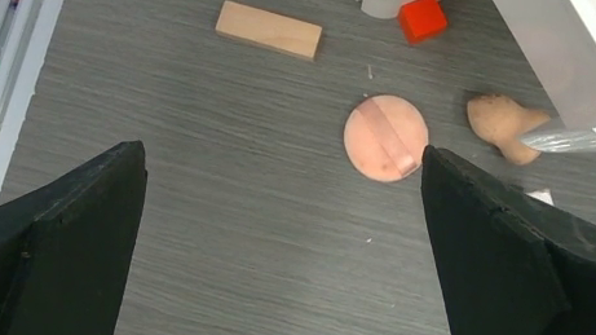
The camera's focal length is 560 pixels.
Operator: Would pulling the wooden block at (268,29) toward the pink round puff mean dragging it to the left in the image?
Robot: No.
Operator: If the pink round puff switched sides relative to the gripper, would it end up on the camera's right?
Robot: No.
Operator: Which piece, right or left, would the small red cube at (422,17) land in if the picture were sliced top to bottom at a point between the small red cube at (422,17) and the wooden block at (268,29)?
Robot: Right.
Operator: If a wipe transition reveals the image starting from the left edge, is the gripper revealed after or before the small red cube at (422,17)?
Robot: Before.
